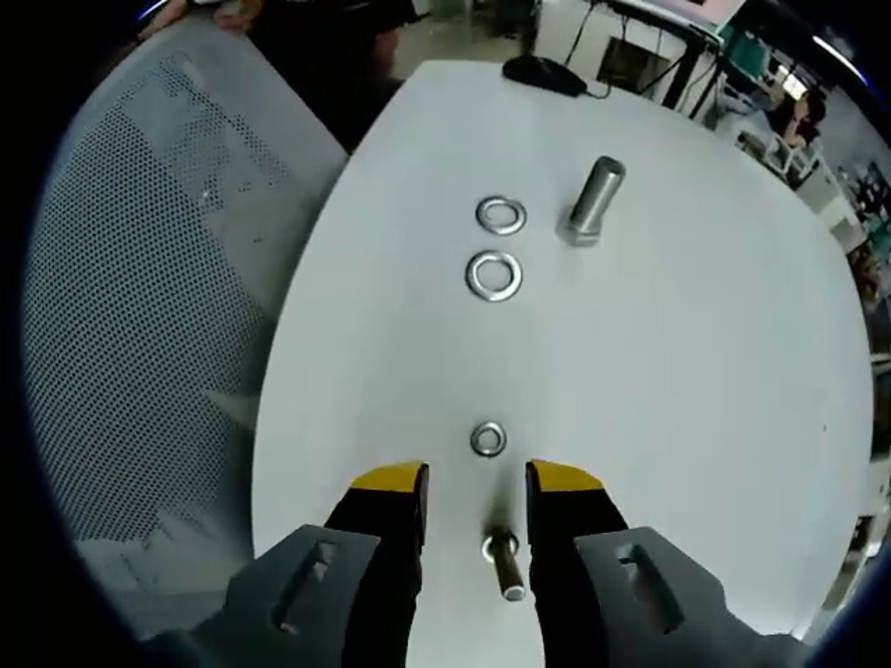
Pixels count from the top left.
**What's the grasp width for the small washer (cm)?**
2.0

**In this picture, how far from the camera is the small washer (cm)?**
15.2

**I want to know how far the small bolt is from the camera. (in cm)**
10.8

